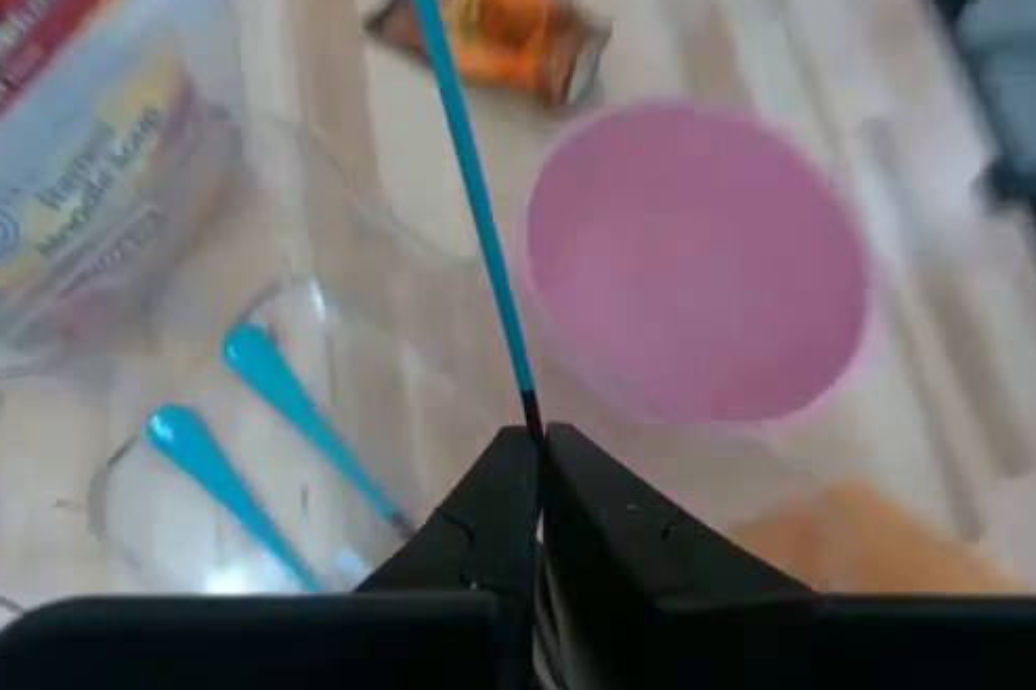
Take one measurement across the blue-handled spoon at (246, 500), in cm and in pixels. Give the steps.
Physical size ≈ 8.7 cm
Endpoints: (156, 411), (299, 553)
Apparent size = √((299 - 156)² + (553 - 411)²) = 202 px
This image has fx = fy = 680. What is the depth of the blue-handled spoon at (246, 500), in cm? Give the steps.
Distance from the camera = focal length × physical size / apparent size = 680 × 8.7 / 202 = 29.3 cm
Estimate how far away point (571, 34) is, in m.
0.36
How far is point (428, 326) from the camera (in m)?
0.33
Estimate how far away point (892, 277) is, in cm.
36.8
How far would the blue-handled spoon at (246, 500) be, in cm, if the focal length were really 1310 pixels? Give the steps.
Distance from the camera = focal length × physical size / apparent size = 1310 × 8.7 / 202 = 56.4 cm
